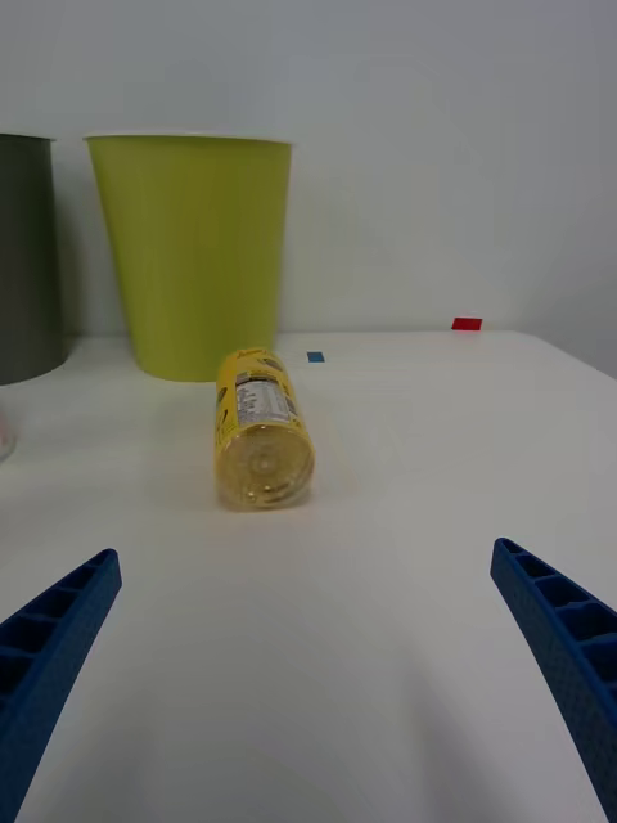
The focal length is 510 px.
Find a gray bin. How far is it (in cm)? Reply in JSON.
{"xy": [31, 306], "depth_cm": 50.4}
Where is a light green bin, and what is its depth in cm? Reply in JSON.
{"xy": [196, 247], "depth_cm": 46.1}
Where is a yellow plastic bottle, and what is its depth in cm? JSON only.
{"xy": [262, 444], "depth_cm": 30.9}
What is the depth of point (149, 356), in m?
0.531
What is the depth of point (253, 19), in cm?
53.1
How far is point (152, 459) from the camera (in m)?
0.389
